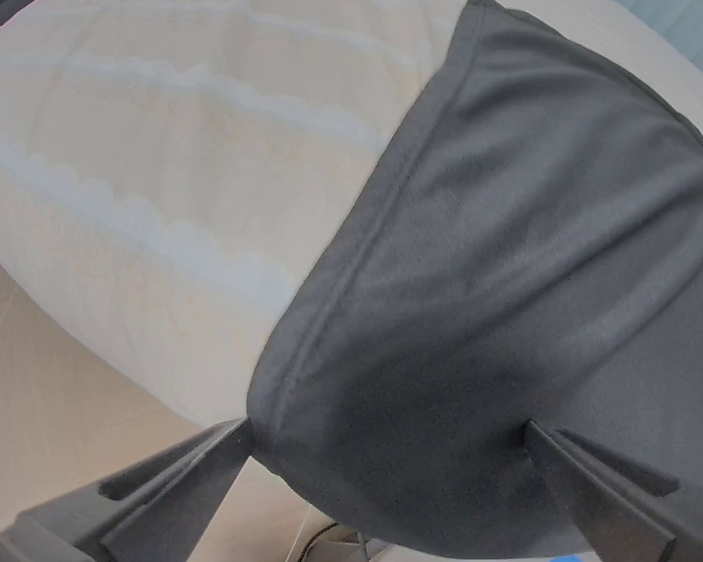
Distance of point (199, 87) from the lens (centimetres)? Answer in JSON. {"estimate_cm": 12.3}
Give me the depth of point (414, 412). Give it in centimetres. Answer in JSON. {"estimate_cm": 9.4}
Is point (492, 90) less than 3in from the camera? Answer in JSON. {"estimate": false}
